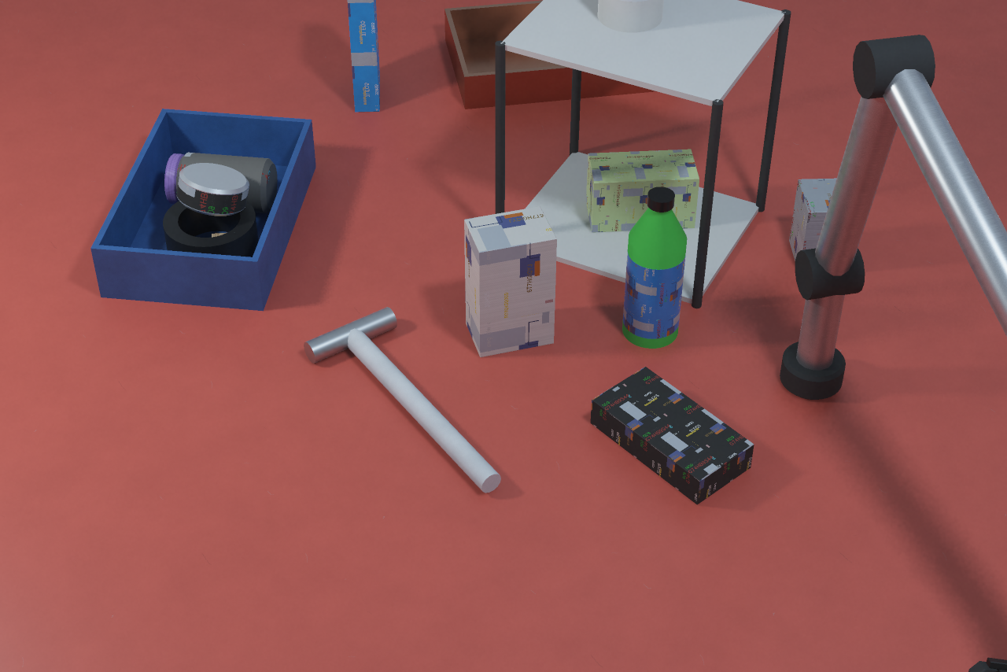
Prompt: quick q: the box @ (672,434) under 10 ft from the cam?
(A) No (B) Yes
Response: (B) Yes

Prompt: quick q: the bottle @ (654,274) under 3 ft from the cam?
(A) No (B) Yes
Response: (A) No

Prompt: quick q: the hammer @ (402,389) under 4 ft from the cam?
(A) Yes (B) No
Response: (B) No

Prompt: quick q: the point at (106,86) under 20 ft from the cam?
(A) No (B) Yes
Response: (B) Yes

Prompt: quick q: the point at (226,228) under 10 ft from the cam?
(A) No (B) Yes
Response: (B) Yes

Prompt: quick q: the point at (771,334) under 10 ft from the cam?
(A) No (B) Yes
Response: (B) Yes

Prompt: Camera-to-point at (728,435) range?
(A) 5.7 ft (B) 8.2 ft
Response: (A) 5.7 ft

